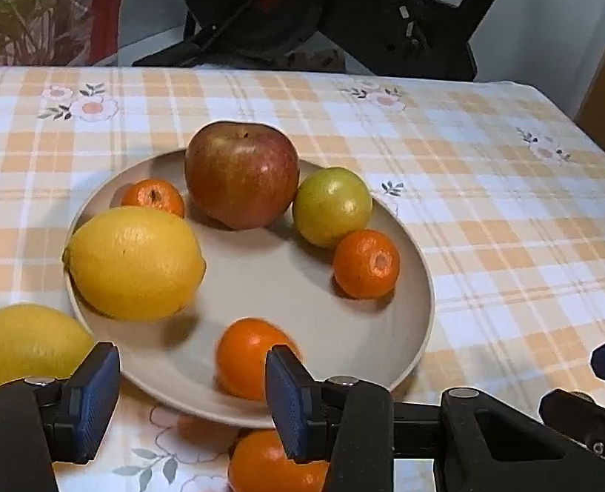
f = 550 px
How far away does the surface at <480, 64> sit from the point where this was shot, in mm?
1420
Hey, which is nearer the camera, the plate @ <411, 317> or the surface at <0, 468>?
surface at <0, 468>
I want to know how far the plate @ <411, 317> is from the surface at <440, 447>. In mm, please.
204
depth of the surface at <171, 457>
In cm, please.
22.5
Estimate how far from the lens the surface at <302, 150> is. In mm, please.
418
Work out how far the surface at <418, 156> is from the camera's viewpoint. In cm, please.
45.1
